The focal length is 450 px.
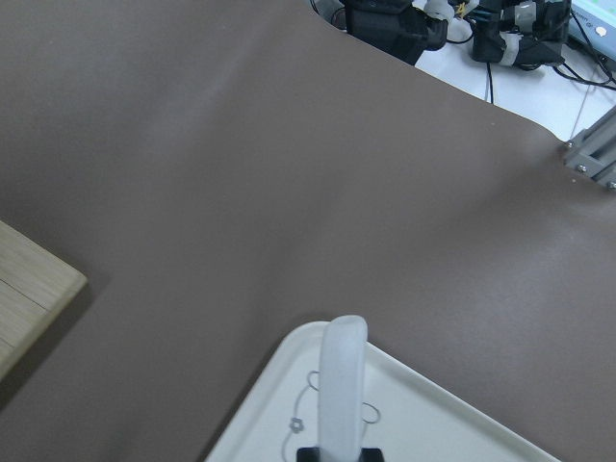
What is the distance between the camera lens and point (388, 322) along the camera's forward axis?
351 millimetres

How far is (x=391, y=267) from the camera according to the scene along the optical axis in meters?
0.370

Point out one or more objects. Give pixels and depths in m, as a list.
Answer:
- spoon (342,386): 0.152 m

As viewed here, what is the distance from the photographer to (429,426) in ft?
1.055

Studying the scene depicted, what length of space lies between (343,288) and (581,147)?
26.0 cm

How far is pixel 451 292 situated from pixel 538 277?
0.081 meters

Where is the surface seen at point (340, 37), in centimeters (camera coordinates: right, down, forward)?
(3.3, -20.5, 46.6)

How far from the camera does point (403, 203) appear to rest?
0.396 meters

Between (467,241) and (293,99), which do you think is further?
(293,99)

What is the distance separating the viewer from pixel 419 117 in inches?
17.14

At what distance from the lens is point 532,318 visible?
1.202ft

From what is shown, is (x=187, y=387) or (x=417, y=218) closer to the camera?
(x=187, y=387)

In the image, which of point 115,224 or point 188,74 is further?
point 188,74

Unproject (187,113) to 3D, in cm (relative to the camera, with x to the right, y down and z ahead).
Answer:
(-11.0, -11.0, 40.7)

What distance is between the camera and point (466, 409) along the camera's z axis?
32.4cm

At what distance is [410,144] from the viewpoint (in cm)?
42.2

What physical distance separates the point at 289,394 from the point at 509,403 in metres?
0.167

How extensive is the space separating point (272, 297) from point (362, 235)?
0.093 metres
